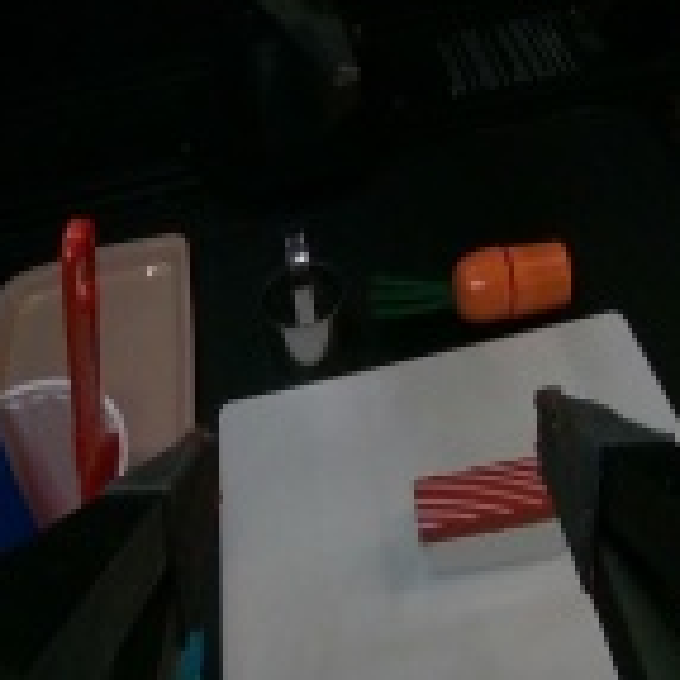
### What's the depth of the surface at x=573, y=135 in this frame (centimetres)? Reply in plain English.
It's about 60.5 cm away.

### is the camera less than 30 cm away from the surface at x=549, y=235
Nope.

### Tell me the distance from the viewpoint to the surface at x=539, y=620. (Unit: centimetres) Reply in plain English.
The camera is 36.3 cm from the surface at x=539, y=620.

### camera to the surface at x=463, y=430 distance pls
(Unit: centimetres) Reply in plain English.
Close to 43.7 cm.

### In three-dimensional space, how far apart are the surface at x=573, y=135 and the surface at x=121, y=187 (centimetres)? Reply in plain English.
They're about 37.9 cm apart.

